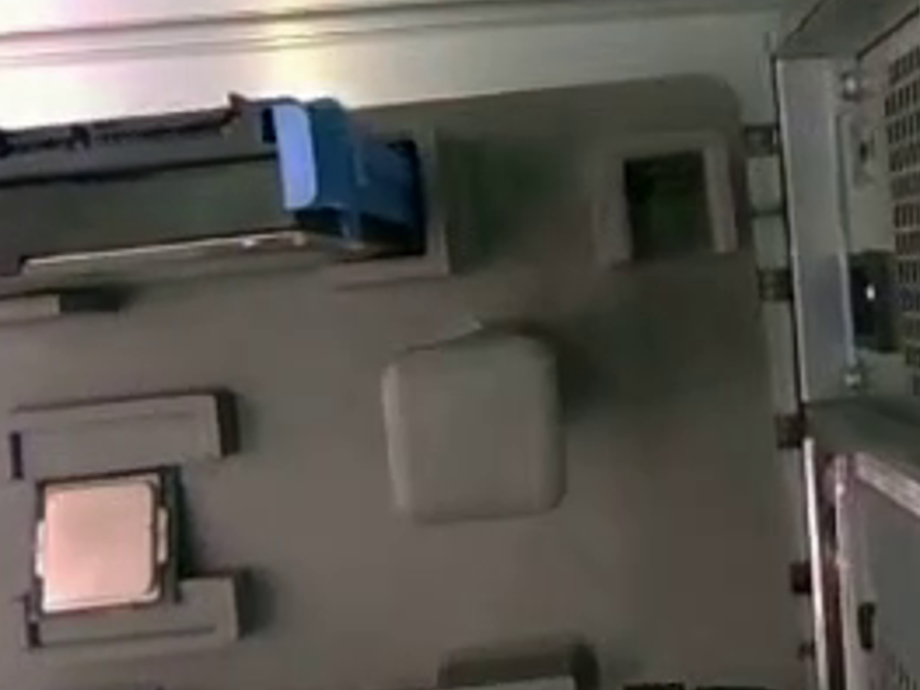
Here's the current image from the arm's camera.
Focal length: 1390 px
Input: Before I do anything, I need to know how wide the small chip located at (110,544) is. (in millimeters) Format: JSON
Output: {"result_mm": 33}
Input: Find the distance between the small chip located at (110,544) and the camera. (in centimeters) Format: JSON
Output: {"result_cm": 35.5}
